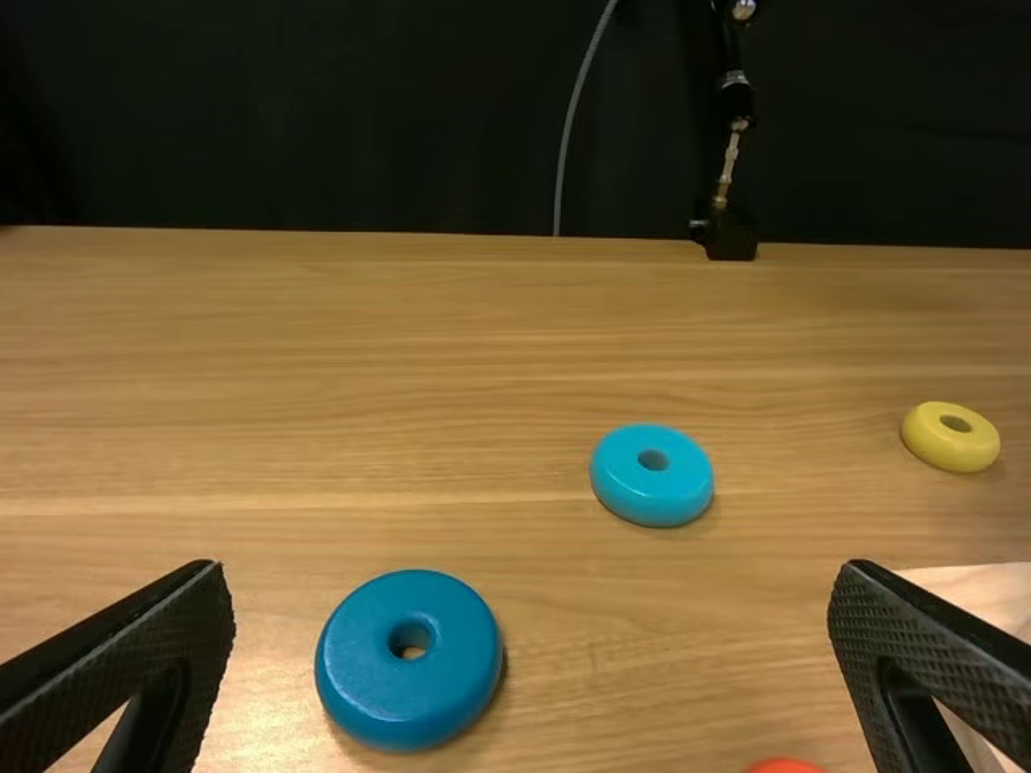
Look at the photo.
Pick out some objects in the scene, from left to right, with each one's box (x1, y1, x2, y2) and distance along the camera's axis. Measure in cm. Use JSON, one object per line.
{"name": "dark blue ring", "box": [316, 570, 503, 750], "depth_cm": 23.4}
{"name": "yellow ring", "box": [902, 401, 1000, 472], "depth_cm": 34.8}

